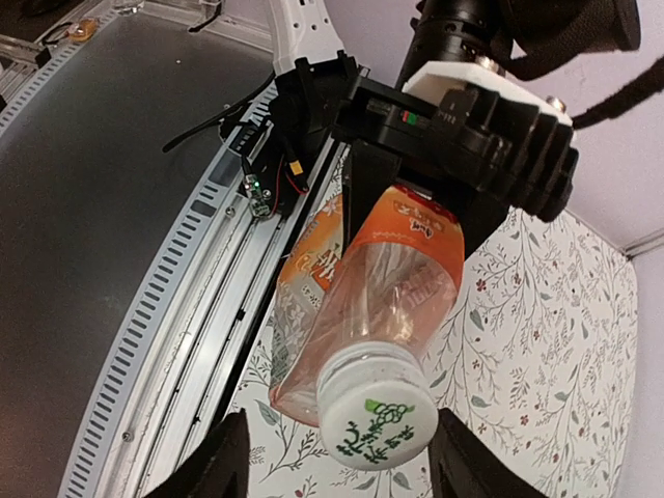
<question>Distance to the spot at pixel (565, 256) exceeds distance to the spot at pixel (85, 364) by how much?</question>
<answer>24.0 centimetres</answer>
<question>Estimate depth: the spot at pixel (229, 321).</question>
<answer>35.7 centimetres</answer>
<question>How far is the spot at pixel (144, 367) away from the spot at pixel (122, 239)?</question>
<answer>14.5 centimetres</answer>
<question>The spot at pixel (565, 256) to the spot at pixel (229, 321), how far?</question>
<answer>55.4 centimetres</answer>
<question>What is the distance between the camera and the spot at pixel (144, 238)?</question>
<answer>35.9 centimetres</answer>
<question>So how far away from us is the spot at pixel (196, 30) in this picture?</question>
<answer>48.4 centimetres</answer>
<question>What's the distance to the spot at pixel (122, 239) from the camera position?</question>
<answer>35.1 centimetres</answer>
